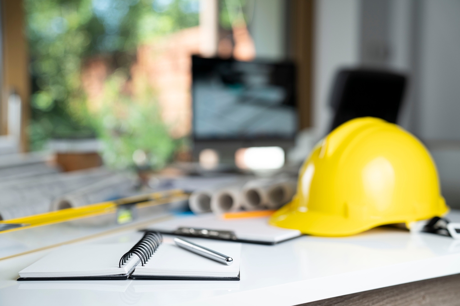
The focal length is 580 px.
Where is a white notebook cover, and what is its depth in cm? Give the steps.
Pixel: (112, 254)
Edges: (20, 271), (239, 259)
Apparent size = √((239 − 20)² + (271 − 259)²) = 219 px
True size ≈ 27.5 cm
Distance from the camera = focal length × true size ÷ apparent size = 580 × 27.5 ÷ 219 = 72.8 cm
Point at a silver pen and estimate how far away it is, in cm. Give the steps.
Pixel: (203, 251)
Edges: (174, 239), (232, 262)
Apparent size = √((232 − 174)² + (262 − 239)²) = 62 px
True size ≈ 8.3 cm
Distance from the camera = focal length × true size ÷ apparent size = 580 × 8.3 ÷ 62 = 77.6 cm
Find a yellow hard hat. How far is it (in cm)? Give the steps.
Pixel: (363, 181)
Edges: (272, 216), (432, 162)
Apparent size = √((432 − 272)² + (216 − 162)²) = 169 px
True size ≈ 27.3 cm
Distance from the camera = focal length × true size ÷ apparent size = 580 × 27.3 ÷ 169 = 93.7 cm
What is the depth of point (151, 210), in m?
1.036
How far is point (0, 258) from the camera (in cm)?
79.7
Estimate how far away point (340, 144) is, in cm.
95.5
